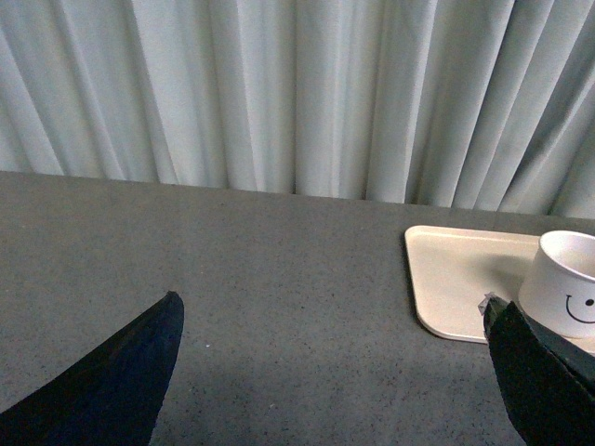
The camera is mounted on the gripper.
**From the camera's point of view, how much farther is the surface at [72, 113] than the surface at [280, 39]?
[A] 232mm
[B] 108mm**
[B]

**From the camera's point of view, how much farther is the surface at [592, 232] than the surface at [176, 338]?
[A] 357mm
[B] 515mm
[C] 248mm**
[B]

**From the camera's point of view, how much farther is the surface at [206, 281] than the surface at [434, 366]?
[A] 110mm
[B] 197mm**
[A]

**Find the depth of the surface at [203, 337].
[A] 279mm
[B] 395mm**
[B]

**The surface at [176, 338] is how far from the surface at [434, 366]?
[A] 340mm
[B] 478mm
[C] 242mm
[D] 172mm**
[A]

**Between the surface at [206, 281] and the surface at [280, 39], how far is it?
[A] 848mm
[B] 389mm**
[B]

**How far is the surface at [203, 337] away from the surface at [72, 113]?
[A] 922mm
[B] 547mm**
[B]

